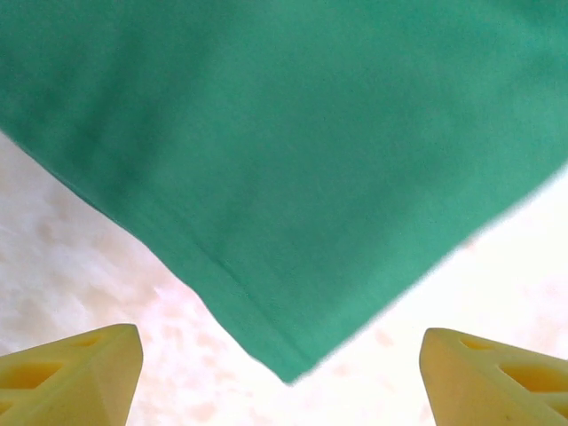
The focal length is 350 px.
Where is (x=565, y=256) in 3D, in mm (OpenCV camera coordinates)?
(130, 18, 155)

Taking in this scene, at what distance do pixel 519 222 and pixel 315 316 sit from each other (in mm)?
109

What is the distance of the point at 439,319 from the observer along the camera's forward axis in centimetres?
18.1

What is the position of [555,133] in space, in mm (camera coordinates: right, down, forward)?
(110, -33, 137)

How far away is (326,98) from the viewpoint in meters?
0.151

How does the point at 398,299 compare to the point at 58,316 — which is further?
the point at 58,316

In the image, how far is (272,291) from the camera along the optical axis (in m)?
0.193

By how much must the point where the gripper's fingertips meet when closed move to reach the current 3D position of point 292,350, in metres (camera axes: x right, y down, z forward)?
(0.008, 0.045, 0.112)

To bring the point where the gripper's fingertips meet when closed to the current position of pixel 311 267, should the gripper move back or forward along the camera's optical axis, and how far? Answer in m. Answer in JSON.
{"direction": "forward", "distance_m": 0.089}

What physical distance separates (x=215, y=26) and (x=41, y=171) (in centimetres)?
13.9

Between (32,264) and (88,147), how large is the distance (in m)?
0.110

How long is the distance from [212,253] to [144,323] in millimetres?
84

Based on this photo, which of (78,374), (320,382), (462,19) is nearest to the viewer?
(78,374)

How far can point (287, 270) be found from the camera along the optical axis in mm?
186

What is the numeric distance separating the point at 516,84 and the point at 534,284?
0.305ft

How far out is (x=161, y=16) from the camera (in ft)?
0.505

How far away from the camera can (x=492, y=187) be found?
14.9 cm

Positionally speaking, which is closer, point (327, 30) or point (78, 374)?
point (78, 374)

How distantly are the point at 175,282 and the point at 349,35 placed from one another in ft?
0.536

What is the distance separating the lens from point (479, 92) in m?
0.137

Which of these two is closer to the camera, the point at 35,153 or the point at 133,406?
the point at 35,153

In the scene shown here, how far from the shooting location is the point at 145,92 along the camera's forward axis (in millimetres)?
167

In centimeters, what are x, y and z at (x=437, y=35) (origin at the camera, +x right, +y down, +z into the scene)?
(6.2, -7.0, 13.4)

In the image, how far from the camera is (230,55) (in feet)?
0.504

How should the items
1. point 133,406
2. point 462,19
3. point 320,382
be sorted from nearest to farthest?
point 462,19 < point 320,382 < point 133,406

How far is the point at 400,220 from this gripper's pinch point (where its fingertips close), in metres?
0.095

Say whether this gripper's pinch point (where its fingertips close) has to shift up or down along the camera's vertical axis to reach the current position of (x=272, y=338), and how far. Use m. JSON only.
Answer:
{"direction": "down", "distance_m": 0.038}
